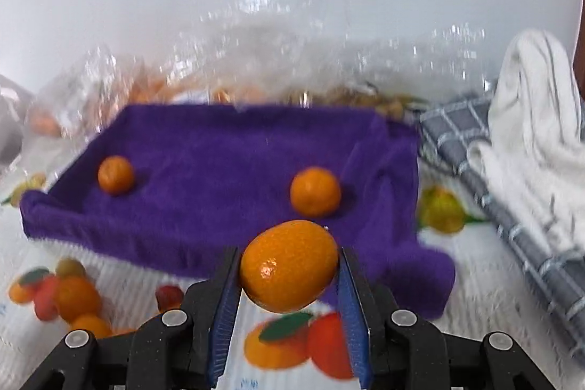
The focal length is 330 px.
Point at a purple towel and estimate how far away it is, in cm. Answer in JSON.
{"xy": [216, 171], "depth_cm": 34.0}
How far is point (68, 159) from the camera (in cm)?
38.5
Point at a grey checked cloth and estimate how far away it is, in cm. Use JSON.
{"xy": [458, 123], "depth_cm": 32.6}
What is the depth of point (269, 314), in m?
0.218
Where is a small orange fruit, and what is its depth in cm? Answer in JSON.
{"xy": [289, 262], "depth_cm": 10.2}
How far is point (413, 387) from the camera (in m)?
0.053
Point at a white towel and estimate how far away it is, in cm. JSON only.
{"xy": [565, 186], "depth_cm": 20.1}
